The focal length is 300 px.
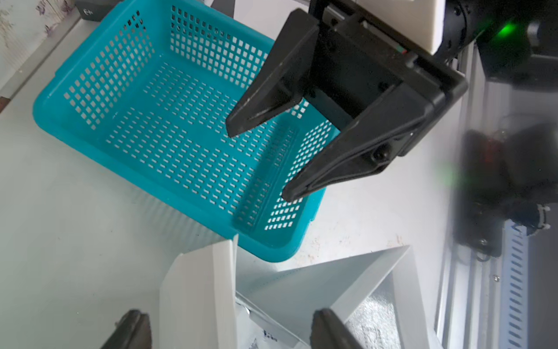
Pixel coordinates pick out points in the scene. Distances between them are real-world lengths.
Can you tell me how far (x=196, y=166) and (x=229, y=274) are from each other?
1.066 ft

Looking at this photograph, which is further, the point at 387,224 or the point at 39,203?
the point at 387,224

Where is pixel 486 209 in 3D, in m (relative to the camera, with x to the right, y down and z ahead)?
(0.321, 0.049, 0.533)

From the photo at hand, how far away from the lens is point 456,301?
1.604ft

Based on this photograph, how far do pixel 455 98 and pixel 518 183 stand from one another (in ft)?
1.28

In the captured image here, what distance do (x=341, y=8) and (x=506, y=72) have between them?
130 mm

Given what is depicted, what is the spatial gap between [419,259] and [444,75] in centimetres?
38.7

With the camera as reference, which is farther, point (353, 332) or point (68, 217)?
point (68, 217)

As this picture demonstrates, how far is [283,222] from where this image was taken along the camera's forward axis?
15.16 inches

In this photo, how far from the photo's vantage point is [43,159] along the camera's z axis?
0.39m

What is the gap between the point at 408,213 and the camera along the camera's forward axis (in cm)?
51.5

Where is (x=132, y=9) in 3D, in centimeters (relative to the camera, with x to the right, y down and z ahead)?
(-21.4, -22.4, 39.1)

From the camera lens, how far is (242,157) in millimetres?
466

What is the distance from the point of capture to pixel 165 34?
458 mm

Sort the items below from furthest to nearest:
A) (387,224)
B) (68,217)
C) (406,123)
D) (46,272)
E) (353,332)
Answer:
1. (387,224)
2. (68,217)
3. (46,272)
4. (353,332)
5. (406,123)

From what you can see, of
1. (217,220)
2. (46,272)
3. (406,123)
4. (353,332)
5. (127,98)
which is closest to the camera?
(406,123)

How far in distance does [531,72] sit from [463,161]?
0.39m

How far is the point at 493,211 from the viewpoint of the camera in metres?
0.53

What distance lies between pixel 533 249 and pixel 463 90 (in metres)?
0.51

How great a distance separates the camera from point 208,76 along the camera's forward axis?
0.49m

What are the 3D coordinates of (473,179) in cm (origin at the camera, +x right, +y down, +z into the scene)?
(31.9, 0.5, 56.0)

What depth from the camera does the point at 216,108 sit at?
1.572ft

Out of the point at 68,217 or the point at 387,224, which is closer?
the point at 68,217
